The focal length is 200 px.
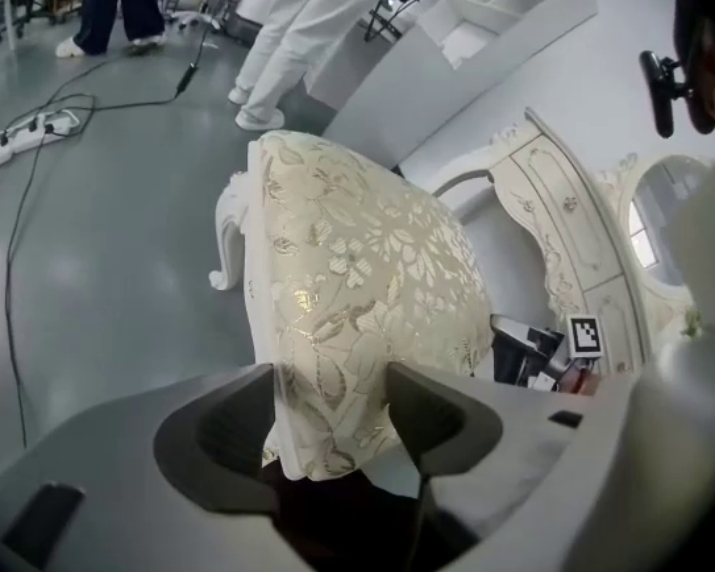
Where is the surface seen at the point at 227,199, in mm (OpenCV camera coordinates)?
(-143, -94, 179)

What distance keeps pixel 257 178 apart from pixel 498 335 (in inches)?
14.35

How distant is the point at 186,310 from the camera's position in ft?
1.134

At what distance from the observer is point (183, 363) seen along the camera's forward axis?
311 millimetres

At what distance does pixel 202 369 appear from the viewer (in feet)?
1.088

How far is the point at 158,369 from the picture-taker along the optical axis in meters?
0.274

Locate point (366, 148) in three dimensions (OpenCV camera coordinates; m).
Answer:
(0.074, -0.835, 1.054)

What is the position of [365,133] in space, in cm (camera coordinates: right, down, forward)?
(6.5, -86.0, 95.0)

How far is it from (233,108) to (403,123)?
90.8cm

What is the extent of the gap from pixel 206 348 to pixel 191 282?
0.157 metres

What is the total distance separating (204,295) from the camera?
382 mm

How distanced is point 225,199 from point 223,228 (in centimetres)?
4.1

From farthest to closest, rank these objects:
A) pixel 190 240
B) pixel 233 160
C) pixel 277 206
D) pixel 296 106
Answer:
pixel 296 106
pixel 233 160
pixel 190 240
pixel 277 206

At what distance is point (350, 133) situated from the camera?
36.58 inches

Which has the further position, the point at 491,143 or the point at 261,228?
the point at 491,143

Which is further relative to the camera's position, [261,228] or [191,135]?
[191,135]

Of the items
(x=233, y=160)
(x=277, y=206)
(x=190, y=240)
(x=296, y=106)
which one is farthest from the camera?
(x=296, y=106)

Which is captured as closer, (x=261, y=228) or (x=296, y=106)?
(x=261, y=228)

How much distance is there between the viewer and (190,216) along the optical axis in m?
0.402

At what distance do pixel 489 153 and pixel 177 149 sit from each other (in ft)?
3.232

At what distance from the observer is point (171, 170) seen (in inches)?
15.14

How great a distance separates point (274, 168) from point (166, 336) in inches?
17.40

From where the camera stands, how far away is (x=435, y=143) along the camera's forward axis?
1.038m
